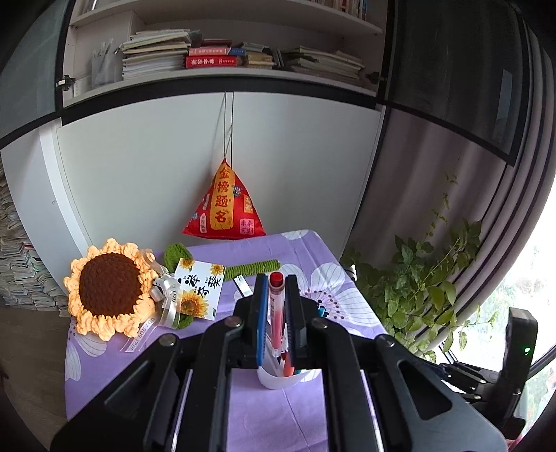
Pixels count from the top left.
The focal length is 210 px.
distance from camera to the spot at (317,210)? A rough figure will do.
Approximately 80 centimeters.

From the camera, how far is the spot at (272,95)? A rough figure will do.
Approximately 49 centimeters.

How far is the spot at (201,279) from where the picture was taken? A rough figure will do.
Approximately 34 centimeters.

Which one is closer up, the spot at (406,194) or the spot at (292,110)?
The spot at (292,110).

